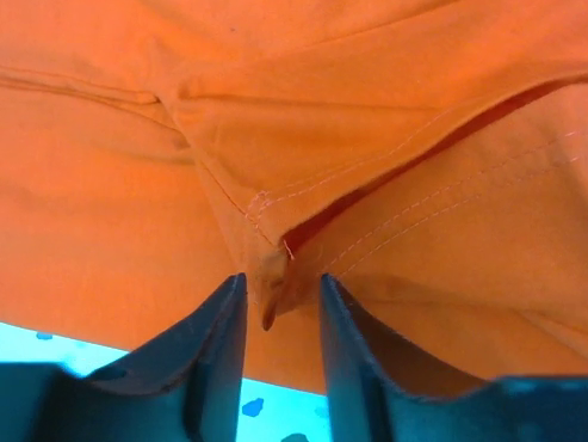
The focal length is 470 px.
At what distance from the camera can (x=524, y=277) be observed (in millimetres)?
141

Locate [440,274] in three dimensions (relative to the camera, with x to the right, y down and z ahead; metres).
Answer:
(0.047, 0.017, 0.150)

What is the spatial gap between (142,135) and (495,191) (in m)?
0.130

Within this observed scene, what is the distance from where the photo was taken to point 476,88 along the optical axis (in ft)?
0.493

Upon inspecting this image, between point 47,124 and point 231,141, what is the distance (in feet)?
0.339

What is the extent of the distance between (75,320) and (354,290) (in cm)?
13.7

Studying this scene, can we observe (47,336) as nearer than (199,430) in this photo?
No

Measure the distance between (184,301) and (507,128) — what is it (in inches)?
5.49

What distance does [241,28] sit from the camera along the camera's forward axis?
162 mm

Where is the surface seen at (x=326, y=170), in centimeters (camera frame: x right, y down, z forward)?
(1.0, -1.6, 15.2)

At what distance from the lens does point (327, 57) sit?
15.5 cm

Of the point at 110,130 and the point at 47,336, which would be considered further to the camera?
the point at 47,336

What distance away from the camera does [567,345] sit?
0.505 feet

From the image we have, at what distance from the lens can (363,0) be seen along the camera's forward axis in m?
0.150

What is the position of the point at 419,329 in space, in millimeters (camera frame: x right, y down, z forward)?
(45, 39, 169)

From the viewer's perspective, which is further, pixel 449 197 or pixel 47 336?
pixel 47 336

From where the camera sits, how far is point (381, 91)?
0.156 m

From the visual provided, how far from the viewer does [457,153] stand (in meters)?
0.143

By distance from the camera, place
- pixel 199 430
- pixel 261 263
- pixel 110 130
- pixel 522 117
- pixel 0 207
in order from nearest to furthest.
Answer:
pixel 199 430 → pixel 522 117 → pixel 261 263 → pixel 110 130 → pixel 0 207

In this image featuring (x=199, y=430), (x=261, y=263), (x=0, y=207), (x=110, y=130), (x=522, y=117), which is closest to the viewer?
(x=199, y=430)

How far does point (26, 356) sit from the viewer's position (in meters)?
0.229

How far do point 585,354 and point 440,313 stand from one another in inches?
1.81
